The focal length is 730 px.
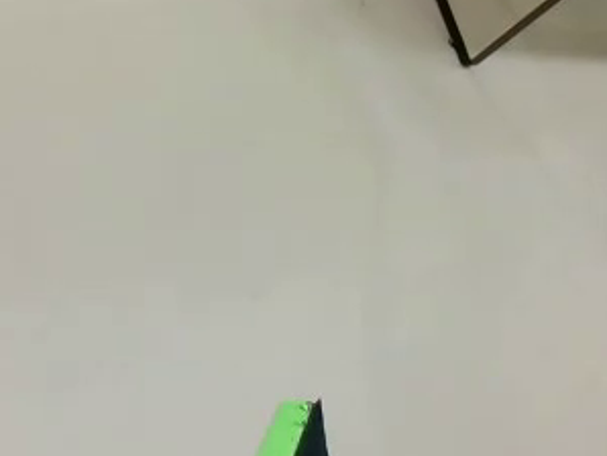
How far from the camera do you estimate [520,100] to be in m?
0.643

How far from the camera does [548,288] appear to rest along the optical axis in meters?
0.581

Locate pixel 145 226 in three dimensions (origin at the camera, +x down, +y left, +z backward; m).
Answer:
(-0.001, 0.094, -0.430)

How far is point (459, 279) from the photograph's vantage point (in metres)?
0.538

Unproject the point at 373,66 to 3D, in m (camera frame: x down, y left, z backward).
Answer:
(-0.127, -0.057, -0.568)

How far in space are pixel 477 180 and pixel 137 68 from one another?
28.3 centimetres

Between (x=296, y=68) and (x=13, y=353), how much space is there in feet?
0.955

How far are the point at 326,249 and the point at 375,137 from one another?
108 mm

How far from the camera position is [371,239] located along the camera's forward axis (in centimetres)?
50.9

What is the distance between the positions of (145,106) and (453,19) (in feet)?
1.012

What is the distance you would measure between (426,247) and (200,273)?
0.181 metres

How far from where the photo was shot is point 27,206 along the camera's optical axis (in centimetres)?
39.3

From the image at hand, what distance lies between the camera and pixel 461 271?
54.2cm

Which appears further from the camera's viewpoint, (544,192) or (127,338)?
(544,192)

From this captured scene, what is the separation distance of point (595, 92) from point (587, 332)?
0.262m

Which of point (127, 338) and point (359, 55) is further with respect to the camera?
point (359, 55)

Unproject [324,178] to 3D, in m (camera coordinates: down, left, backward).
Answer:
(-0.035, -0.015, -0.508)

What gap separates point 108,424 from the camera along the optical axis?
1.227ft

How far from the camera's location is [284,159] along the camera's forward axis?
1.625ft

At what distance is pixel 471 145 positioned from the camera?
0.592 m
